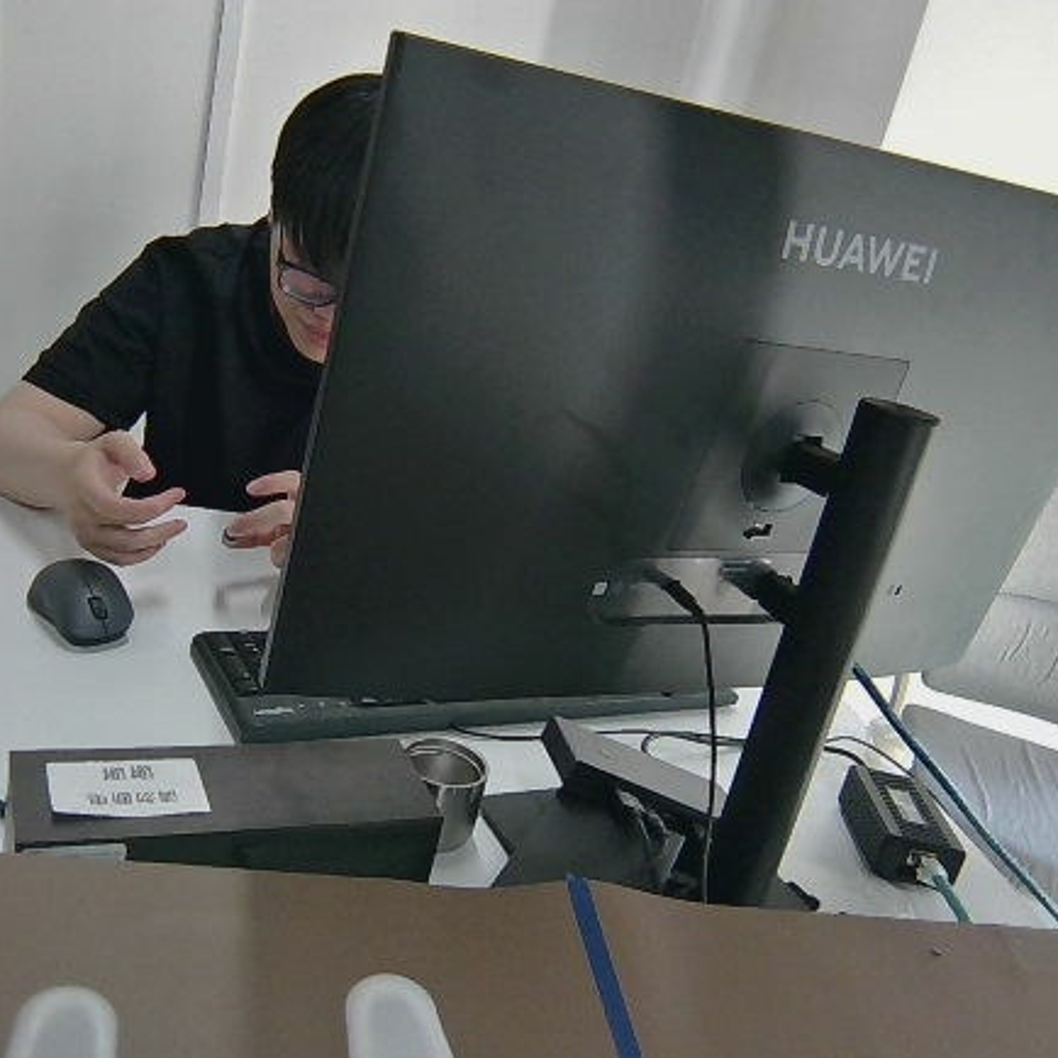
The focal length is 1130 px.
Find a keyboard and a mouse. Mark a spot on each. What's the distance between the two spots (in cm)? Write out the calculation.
Keyboard: at (225, 656), depth ≈ 85.2 cm
Mouse: at (79, 596), depth ≈ 86.7 cm
Difference in the image plane ≈ 12.4 cm
Depth difference = 86.7 - 85.2 = 1.5 cm
Total distance = √(difference in the image plane² + depth difference²) = √(12.4² + 1.5²) = 12.5 cm
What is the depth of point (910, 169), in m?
0.56
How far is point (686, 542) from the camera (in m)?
0.62
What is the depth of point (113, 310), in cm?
119.9
